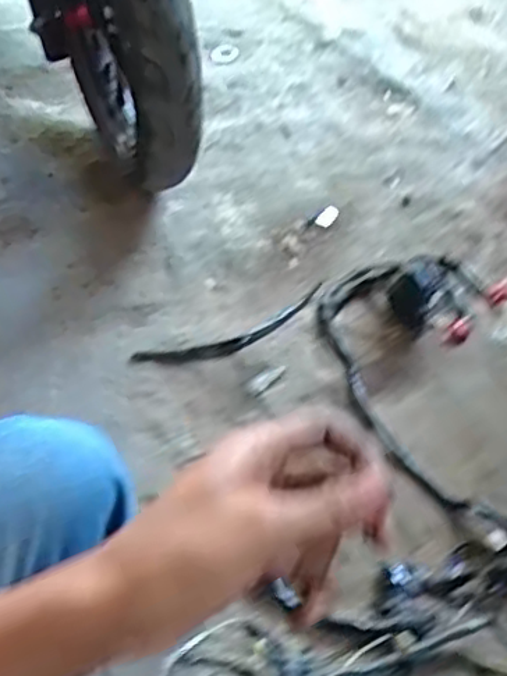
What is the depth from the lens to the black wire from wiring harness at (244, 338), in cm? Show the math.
Edge pixels: (129, 360), (321, 287)
True size across the view ~ 26.2 cm
Size in pixels = sqrt((321 - 129)**2 + (360 - 287)**2) = 205 px
Focal length ~ 790 px
Depth = focal length * true size / size in pixels = 790 * 26.2 / 205 = 101.0 cm
